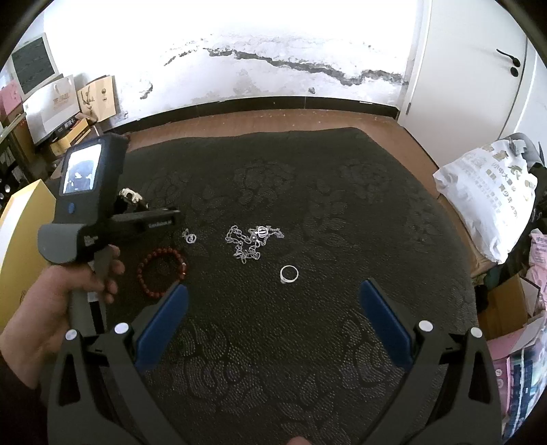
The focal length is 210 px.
Pick the farther one: the spot at pixel x=323, y=355 or the spot at pixel x=414, y=137.
the spot at pixel x=414, y=137
which of the spot at pixel x=287, y=137 and the spot at pixel x=156, y=296 does the camera see from farther away
the spot at pixel x=287, y=137
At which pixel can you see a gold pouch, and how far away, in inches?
no gold pouch visible
